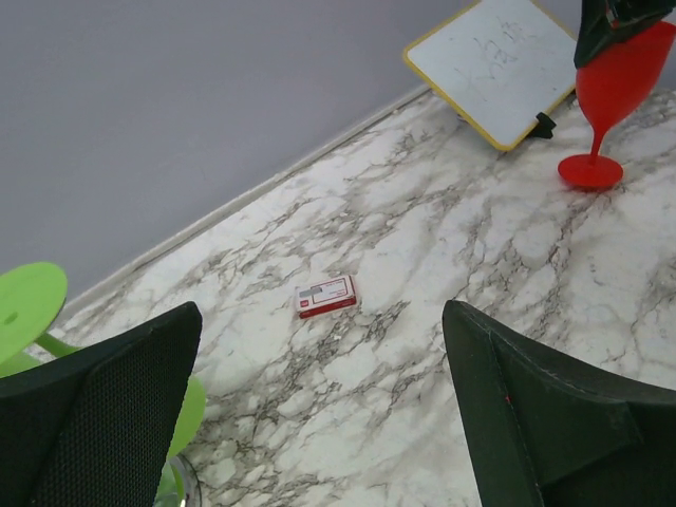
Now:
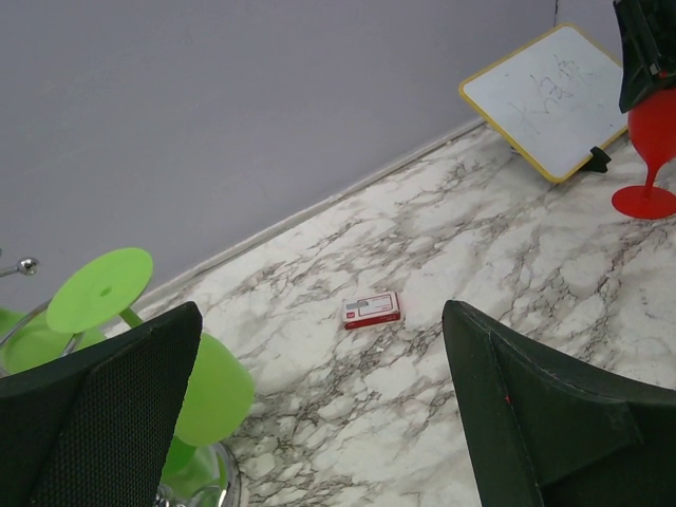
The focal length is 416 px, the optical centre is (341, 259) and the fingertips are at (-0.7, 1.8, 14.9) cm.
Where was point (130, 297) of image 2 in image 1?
[44, 321]
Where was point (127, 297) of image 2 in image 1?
[40, 322]
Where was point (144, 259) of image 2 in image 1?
[55, 274]
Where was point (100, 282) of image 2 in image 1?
[4, 308]
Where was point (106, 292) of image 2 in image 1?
[12, 318]
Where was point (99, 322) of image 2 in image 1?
[11, 354]
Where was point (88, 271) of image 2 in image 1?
out of view
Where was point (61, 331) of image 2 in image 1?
out of view
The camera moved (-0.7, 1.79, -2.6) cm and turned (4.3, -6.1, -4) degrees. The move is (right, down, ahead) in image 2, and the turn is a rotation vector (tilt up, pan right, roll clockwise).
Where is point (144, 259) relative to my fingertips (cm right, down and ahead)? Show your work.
Match in image 1: (55, 274)
Lens distortion: small
With the camera's turn undone = (55, 274) rotated by (-4.3, 6.1, 4) degrees = (114, 286)
Parallax in x = 114 - 144 = -30 px
Pixels from centre = 114 - 341 = -227 px
Depth = (focal length * move right - pixels from centre * move ahead) / parallax = (416 * (-0.7) - (-227) * (-2.6)) / (-30) = (-291.2 - 590.2) / (-30) = -881.4 / (-30) = 29.4 cm
Right of the camera ≈ -14.1 cm
Down from the camera ≈ 0.0 cm
Offset = (right, down, depth) - fingertips = (-14.1, 0.0, 29.4) - (-0.7, 1.8, 14.9) = (-13.4, -1.8, 14.5) cm
Between the fingers? no
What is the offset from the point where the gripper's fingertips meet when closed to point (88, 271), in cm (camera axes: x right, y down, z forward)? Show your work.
Match in image 1: out of view, so can't triangulate
Depth ≈ 29.5 cm
Right of the camera ≈ -18.2 cm
Down from the camera ≈ 0.9 cm
Offset = (right, down, depth) - fingertips = (-18.2, 0.9, 29.5) - (-0.7, 1.8, 14.9) = (-17.5, -0.9, 14.6) cm
Between the fingers? no
